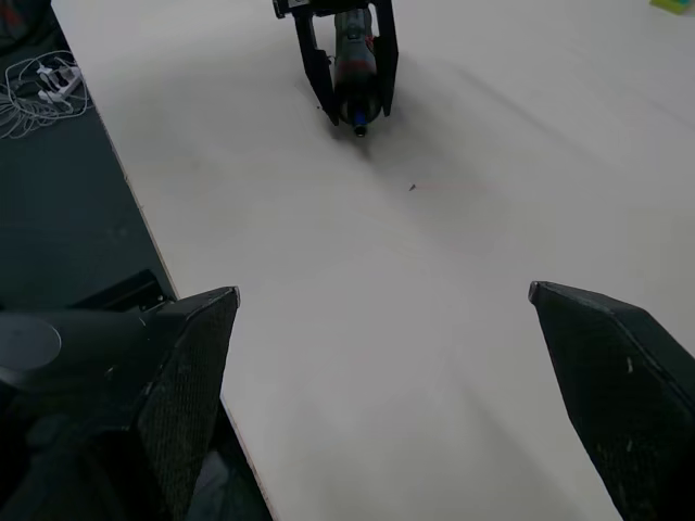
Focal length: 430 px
Relative to pixel (644, 373), how far back does pixel (488, 103) sit?
A) 277 mm
B) 129 mm
Answer: A
Relative to pixel (633, 392), how far back does pixel (381, 150) sit?
A) 517 mm
B) 245 mm
Answer: B
Relative to pixel (602, 406), how far back does the screwdriver located at (356, 66) sit?
A) 228 mm
B) 418 mm
Answer: A
Relative to pixel (152, 322), how far back does pixel (213, 173) sit?
A) 469 mm
B) 223 mm
C) 106 mm
Answer: B
